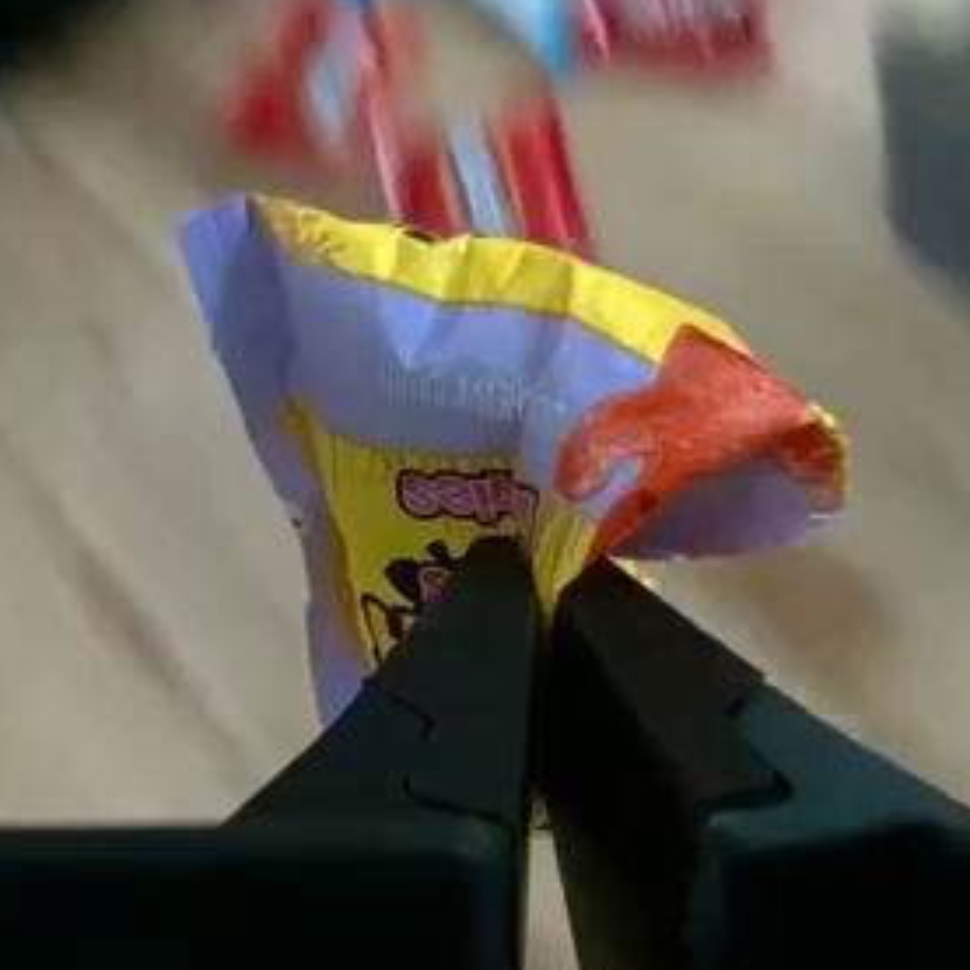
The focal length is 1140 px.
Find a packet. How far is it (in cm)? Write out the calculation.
Pixel: (488, 393)
Opposite edges: (265, 464), (720, 326)
Size in pixels = sqrt((720 - 265)**2 + (464 - 326)**2) = 475 px
Physical size ~ 4.8 cm
Depth = focal length * physical size / size in pixels = 1140 * 4.8 / 475 = 11.5 cm
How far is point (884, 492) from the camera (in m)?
0.352
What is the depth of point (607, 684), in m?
0.076
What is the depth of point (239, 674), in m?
0.379
